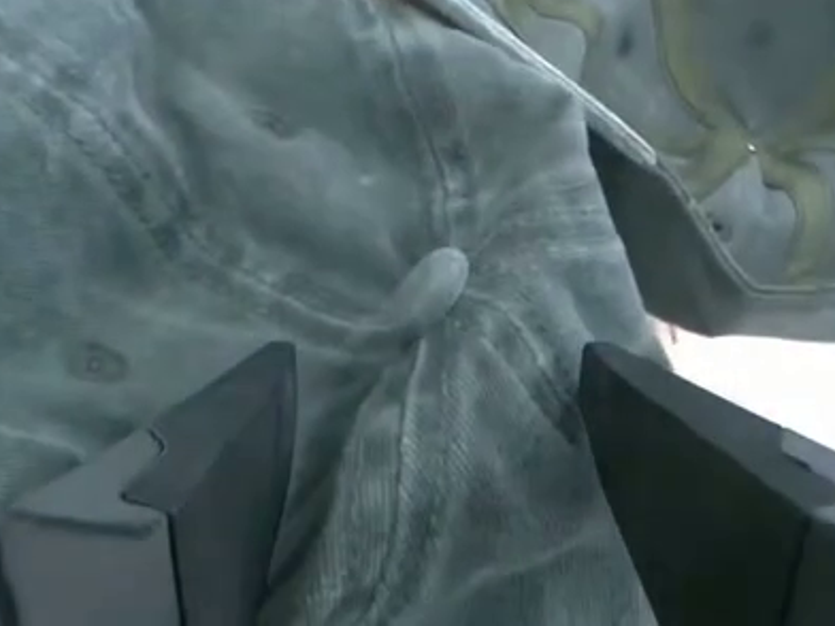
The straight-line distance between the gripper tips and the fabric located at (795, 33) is 26 cm.
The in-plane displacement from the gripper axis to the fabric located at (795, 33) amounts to 16 cm to the right and 4 cm up.
